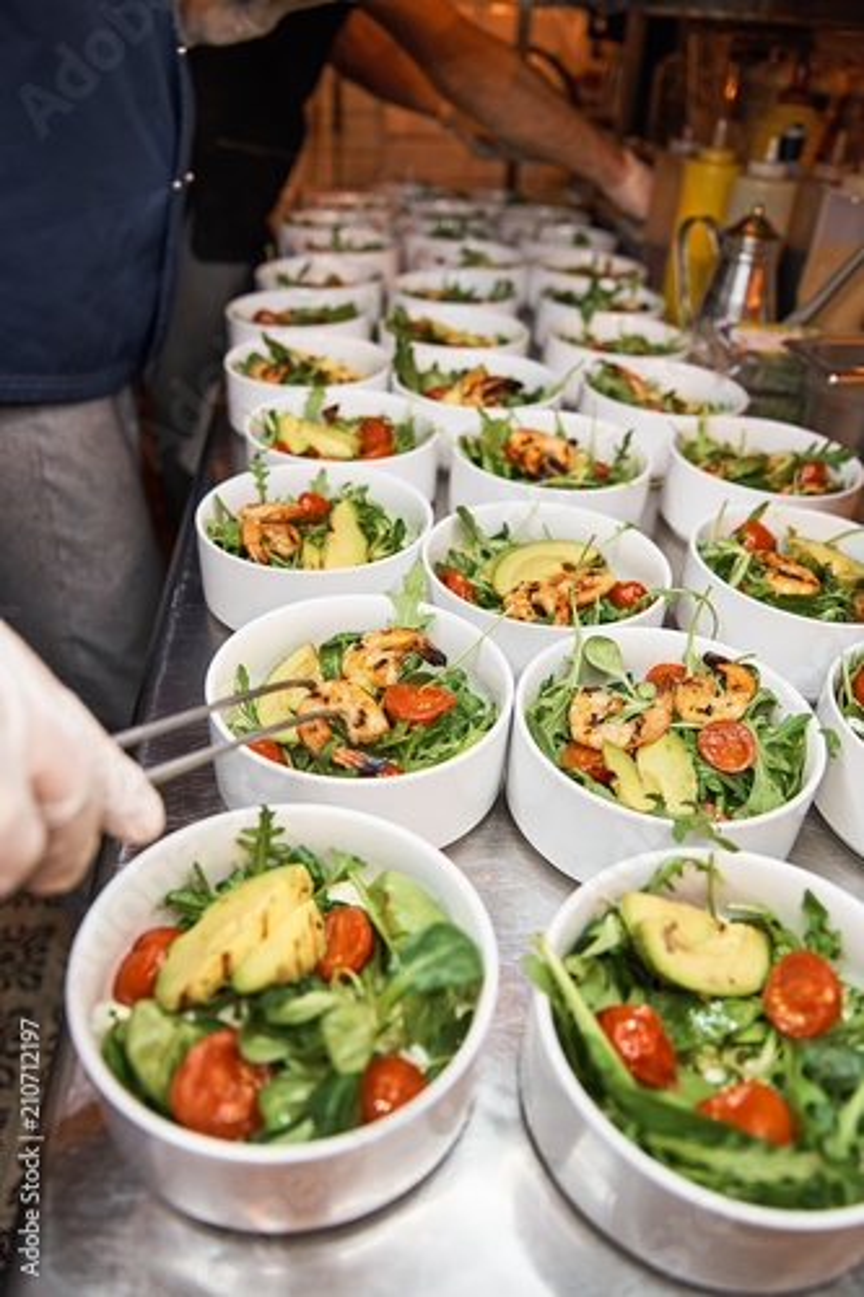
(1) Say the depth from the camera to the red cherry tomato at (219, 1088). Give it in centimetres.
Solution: About 48 cm from the camera.
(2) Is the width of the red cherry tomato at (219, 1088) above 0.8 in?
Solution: yes
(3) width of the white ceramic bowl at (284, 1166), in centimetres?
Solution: Close to 15 cm.
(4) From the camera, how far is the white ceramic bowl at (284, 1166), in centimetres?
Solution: I'd say 45 cm.
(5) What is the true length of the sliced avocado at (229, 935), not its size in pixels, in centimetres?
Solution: My estimate is 8 cm.
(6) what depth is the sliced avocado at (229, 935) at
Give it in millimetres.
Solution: I'd say 514 mm.
